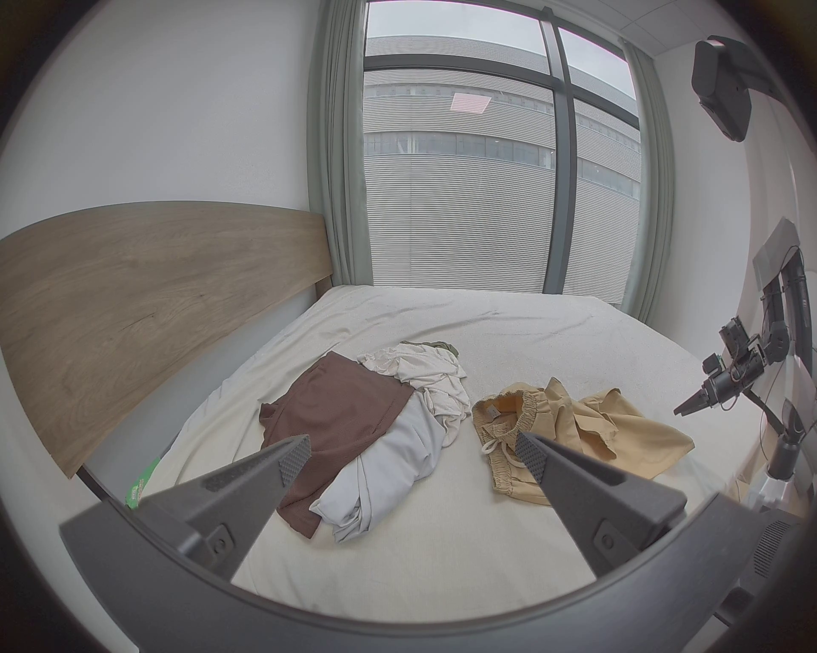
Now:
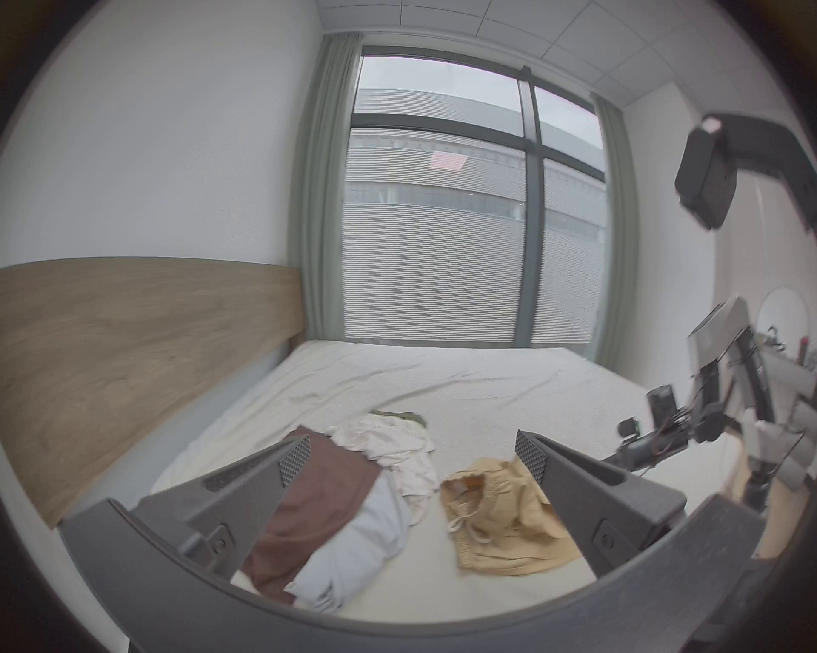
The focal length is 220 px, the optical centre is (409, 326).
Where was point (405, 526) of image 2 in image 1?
[438, 446]
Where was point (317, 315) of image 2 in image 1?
[344, 260]
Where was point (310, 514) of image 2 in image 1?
[339, 431]
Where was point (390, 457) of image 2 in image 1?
[423, 379]
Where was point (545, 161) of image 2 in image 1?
[575, 103]
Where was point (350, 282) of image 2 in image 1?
[375, 232]
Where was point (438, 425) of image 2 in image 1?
[469, 356]
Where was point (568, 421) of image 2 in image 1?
[600, 361]
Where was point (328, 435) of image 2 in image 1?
[359, 362]
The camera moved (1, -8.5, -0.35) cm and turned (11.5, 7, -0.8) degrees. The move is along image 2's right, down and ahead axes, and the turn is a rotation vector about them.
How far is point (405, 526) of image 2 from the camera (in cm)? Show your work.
Match in image 1: (438, 446)
Lens distortion: too large to triangulate
Depth by eye ~ 31.6 cm
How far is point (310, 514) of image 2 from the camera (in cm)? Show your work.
Match in image 1: (339, 431)
Lens distortion: too large to triangulate
Depth by eye ~ 28.1 cm
